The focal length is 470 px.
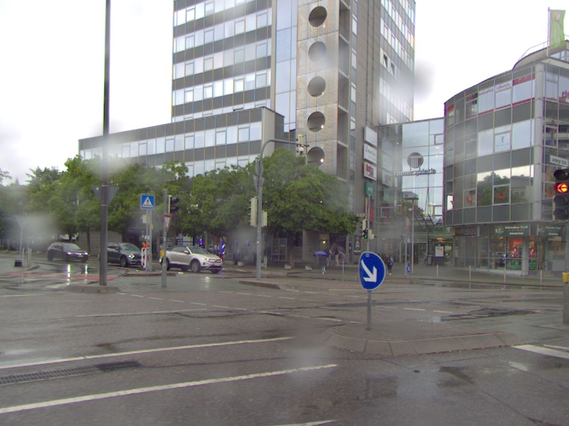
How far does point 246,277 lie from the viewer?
17913 millimetres

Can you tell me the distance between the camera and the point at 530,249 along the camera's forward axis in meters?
43.2

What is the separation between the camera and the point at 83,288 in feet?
41.2

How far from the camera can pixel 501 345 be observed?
25.6 ft

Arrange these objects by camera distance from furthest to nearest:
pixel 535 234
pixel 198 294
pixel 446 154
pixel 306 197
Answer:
pixel 446 154, pixel 535 234, pixel 306 197, pixel 198 294

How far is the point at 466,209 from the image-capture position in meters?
45.5

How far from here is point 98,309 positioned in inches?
369

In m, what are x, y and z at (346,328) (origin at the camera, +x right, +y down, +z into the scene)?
(0.96, 1.77, 7.59)

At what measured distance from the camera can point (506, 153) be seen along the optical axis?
42359 mm

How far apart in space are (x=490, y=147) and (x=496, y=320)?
119 ft

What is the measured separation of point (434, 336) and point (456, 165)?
1656 inches

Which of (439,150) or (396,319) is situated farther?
(439,150)

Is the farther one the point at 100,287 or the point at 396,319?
the point at 100,287

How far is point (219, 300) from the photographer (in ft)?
38.8

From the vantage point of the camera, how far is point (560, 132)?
1094 centimetres

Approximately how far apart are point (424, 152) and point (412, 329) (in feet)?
171

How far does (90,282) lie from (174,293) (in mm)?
2483

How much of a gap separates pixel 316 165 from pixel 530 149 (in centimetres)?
1707

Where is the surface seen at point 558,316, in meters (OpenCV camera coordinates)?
(5.98, 2.23, 11.14)

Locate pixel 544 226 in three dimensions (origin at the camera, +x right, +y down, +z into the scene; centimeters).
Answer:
(2063, 116, 4097)

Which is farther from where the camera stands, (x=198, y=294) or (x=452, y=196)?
(x=452, y=196)

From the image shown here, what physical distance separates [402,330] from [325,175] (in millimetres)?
36507

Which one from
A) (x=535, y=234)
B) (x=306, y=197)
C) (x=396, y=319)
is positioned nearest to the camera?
(x=396, y=319)
